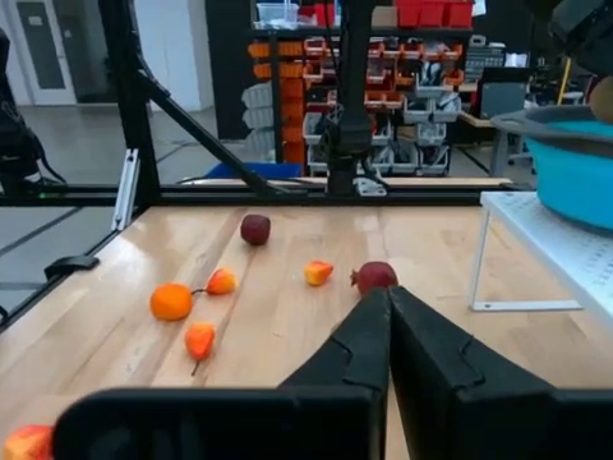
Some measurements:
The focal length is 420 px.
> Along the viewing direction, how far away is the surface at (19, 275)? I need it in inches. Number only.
91.3
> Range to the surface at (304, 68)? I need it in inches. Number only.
97.5
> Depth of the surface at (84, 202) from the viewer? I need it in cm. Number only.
81.4
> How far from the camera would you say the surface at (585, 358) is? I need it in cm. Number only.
37.3
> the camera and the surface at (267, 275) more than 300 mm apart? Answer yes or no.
Yes.
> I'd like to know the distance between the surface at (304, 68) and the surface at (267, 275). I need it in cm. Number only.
218.3
